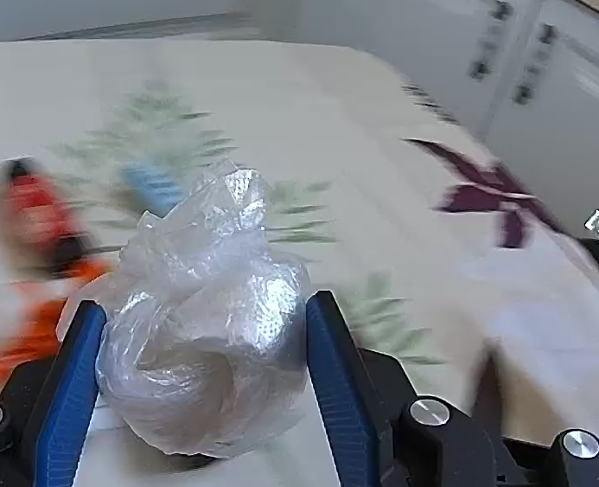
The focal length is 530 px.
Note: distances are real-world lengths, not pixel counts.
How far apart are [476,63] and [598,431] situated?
1.932 ft

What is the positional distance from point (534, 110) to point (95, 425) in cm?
68.5

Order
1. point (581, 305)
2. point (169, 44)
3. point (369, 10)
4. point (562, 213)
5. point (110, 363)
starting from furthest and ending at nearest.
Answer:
point (369, 10) → point (562, 213) → point (169, 44) → point (581, 305) → point (110, 363)

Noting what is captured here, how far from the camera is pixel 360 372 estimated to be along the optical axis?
3.69 inches

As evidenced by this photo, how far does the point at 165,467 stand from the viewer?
0.170 m

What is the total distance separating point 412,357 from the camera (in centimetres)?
23.8

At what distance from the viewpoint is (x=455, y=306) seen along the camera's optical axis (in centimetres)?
27.0

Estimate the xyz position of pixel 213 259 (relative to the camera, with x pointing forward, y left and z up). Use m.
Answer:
(0.117, 0.019, -0.004)

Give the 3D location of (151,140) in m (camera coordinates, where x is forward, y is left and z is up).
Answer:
(0.307, 0.088, 0.062)

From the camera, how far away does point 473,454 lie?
74 mm

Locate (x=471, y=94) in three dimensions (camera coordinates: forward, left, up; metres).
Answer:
(0.731, -0.259, 0.209)

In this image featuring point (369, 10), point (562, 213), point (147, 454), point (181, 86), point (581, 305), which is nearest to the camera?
point (147, 454)

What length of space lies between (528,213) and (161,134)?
0.259 m

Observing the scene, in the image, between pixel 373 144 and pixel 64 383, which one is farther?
pixel 373 144

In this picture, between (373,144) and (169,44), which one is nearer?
(373,144)

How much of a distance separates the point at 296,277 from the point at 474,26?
686 mm

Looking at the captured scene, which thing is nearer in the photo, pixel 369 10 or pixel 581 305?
pixel 581 305

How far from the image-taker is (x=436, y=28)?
72.7 cm

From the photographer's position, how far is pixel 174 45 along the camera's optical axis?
413 millimetres

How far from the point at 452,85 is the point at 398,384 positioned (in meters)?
0.732

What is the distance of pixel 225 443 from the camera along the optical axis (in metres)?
0.120

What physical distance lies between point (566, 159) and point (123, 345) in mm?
702

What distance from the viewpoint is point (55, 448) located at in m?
0.074
